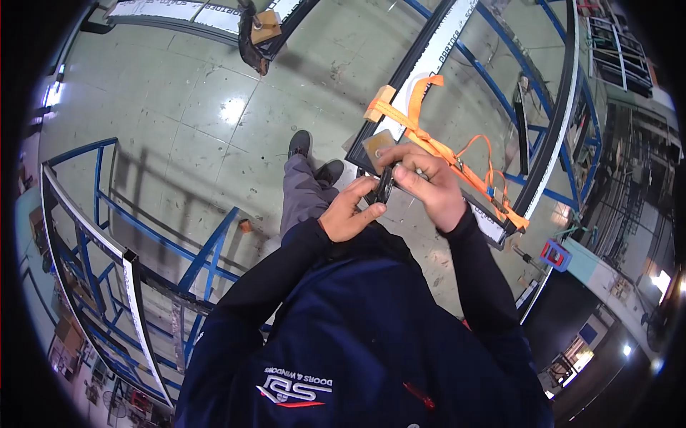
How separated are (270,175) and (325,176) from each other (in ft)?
1.09

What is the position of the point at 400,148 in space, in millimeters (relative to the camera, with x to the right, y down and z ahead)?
(62, -87, 278)

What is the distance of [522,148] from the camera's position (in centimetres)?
123.0

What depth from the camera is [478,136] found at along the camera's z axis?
1.39 metres

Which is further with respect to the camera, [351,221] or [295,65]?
[295,65]

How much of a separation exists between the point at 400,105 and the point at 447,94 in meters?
1.14

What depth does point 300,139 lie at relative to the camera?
110.9 centimetres

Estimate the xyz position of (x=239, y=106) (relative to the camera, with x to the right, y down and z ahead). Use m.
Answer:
(-0.646, -0.607, 1.015)

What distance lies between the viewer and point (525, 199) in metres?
0.60

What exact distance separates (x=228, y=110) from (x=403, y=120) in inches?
42.65

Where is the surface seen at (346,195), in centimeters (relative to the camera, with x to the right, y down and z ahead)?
(-1.2, -3.1, 36.6)

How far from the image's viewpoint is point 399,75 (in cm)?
40.6

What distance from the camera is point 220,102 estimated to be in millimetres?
967

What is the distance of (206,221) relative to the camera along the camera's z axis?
4.059 ft

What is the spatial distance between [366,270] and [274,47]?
0.47 m

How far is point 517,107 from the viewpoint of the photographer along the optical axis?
3.666ft

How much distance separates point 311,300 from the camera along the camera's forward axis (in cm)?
26.9

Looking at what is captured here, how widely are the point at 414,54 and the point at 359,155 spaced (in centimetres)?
26.7

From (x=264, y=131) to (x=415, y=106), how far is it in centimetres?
98.0
